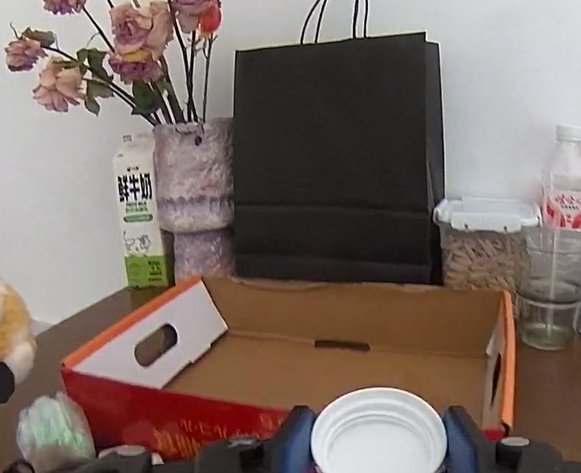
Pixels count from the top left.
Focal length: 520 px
Guess how far the spot at column 431, row 283 is from the lens. Roughly is fine.

~0.58 m

What's the distance from my viewpoint to the spot at column 390, row 147? Roughly is fine.

~0.56 m

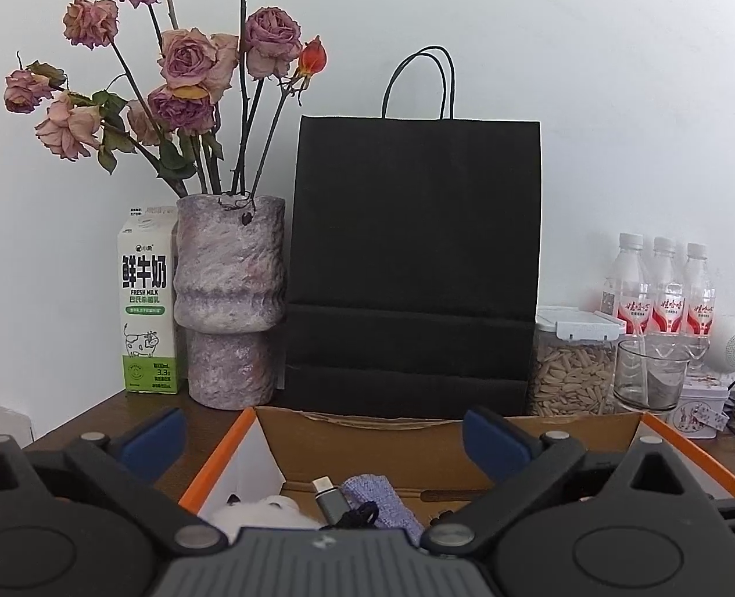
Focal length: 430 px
Guess how far the spot at column 454, row 256 is from the lens. Roughly is fine.

~0.43 m

What's the distance from my viewpoint to the spot at column 399, row 210? Roughly is fine.

~0.43 m

